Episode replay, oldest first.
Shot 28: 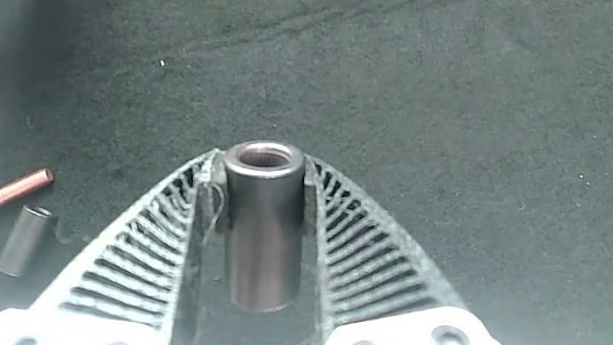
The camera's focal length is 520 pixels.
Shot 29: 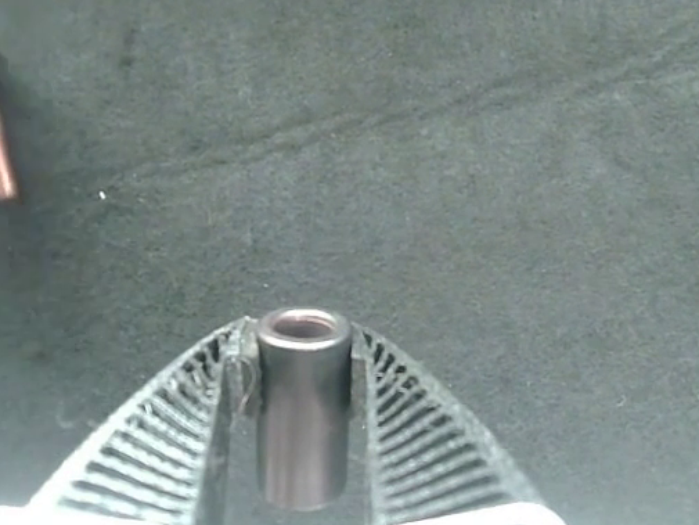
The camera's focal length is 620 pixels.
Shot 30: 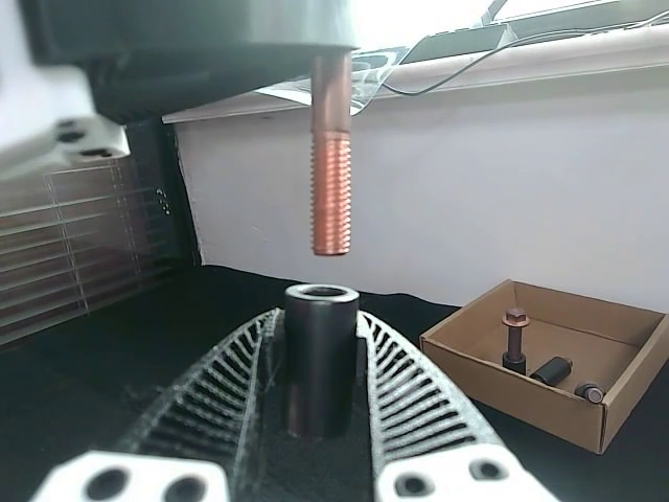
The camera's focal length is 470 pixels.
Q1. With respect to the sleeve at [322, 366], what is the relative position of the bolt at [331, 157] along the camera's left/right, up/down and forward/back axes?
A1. 0.003m to the right, then 0.055m up, then 0.002m back

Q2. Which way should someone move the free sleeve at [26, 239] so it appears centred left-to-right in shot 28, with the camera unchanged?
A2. right

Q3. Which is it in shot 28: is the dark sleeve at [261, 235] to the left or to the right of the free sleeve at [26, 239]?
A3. right

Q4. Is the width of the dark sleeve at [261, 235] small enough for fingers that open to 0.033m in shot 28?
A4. yep

